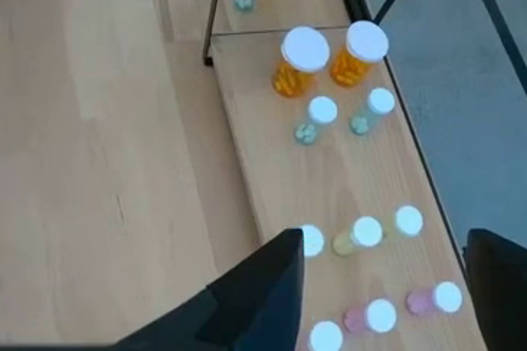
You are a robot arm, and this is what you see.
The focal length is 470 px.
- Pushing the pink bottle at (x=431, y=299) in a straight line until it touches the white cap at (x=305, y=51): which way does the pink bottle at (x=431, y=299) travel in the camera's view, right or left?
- Left
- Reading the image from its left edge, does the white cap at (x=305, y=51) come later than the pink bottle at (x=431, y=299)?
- No
